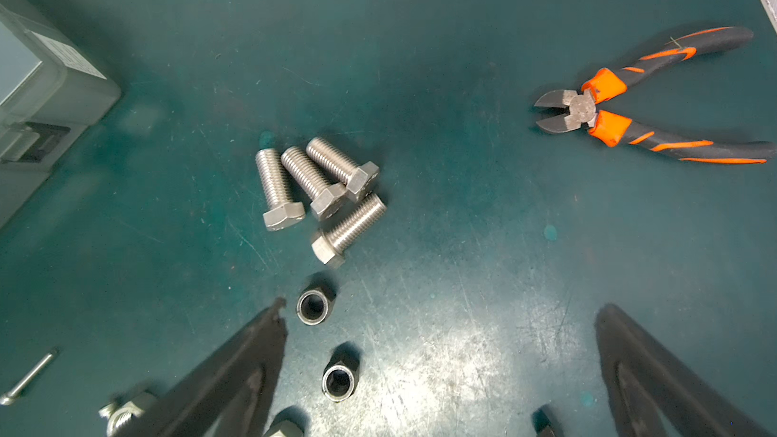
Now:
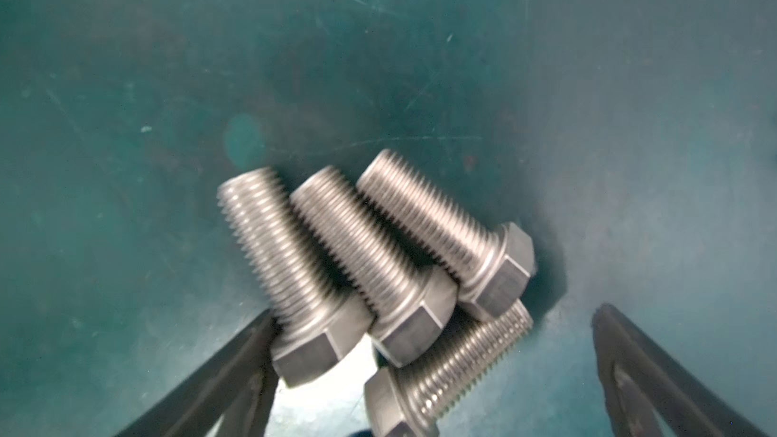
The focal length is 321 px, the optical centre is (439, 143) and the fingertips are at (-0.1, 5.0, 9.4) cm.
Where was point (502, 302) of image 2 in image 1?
[357, 187]
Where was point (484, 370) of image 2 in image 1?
[365, 228]
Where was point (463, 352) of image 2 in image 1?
[353, 219]
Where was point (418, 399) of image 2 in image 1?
[332, 238]
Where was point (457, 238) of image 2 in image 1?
[343, 166]
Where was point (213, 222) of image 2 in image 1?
[253, 174]
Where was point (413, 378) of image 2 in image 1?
[332, 233]
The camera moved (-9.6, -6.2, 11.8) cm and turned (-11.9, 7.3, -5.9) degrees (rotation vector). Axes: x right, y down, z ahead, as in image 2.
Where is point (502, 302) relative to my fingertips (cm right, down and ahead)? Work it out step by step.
In image 1: (357, 187)
Lens distortion: small
Without the rotation = (357, 187) rotated by (11.9, -7.3, 5.9) degrees = (311, 109)
Parallax in y = 109 - 302 = -193 px
Pixels from centre = 109 - 143 = -34 px
Depth = (focal length * move down - pixels from centre * move ahead) / parallax = (321 * (-6.2) - (-34) * 11.8) / (-193) = (-1990.2 - (-401.2)) / (-193) = -1589 / (-193) = 8.2 cm
Right of the camera ≈ 1.6 cm
Down from the camera ≈ 3.8 cm
From the fingertips = (right, down, depth) - fingertips = (1.6, 3.8, 8.2) - (-0.1, 5.0, 9.4) = (1.7, -1.2, -1.2) cm
Would the fingertips close on that exact spot? maybe
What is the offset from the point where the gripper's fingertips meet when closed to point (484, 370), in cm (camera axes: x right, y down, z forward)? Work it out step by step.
In image 1: (365, 228)
Lens distortion: small
Without the rotation = (365, 228) rotated by (11.9, -7.3, 5.9) degrees = (318, 151)
Parallax in y = 151 - 370 = -219 px
Pixels from centre = 151 - 143 = 8 px
Depth = (focal length * move down - pixels from centre * move ahead) / parallax = (321 * (-6.2) - 8 * 11.8) / (-219) = (-1990.2 - 94.4) / (-219) = -2084.6 / (-219) = 9.5 cm
Right of the camera ≈ 1.3 cm
Down from the camera ≈ 6.3 cm
From the fingertips = (right, down, depth) - fingertips = (1.3, 6.3, 9.5) - (-0.1, 5.0, 9.4) = (1.4, 1.3, 0.1) cm
Would the fingertips close on that exact spot? maybe
